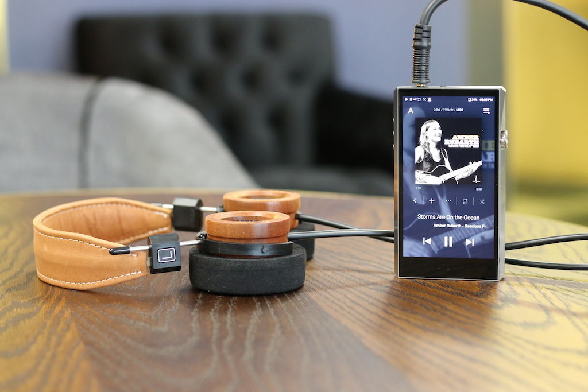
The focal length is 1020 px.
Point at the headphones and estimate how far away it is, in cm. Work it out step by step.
Position in the image: (214, 251)
Endpoints: (35, 244), (313, 241)
Size in the image = √((313 − 35)² + (244 − 241)²) = 278 px
True size ≈ 18.3 cm
Depth = focal length × true size / size in the image = 1020 × 18.3 / 278 = 67.1 cm
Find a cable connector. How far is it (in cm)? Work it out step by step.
Position in the image: (421, 54)
Endpoints: (420, 85), (422, 24)
Size in the image = √((422 − 420)² + (85 − 24)²) = 61 px
True size ≈ 4.1 cm
Depth = focal length × true size / size in the image = 1020 × 4.1 / 61 = 68.6 cm
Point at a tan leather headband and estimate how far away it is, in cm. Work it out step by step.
Position in the image: (92, 241)
Endpoints: (35, 257), (170, 220)
Size in the image = √((170 − 35)² + (257 − 220)²) = 140 px
True size ≈ 9.5 cm
Depth = focal length × true size / size in the image = 1020 × 9.5 / 140 = 69.2 cm
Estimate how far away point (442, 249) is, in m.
0.688
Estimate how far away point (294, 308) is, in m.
0.635
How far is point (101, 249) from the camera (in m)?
0.667
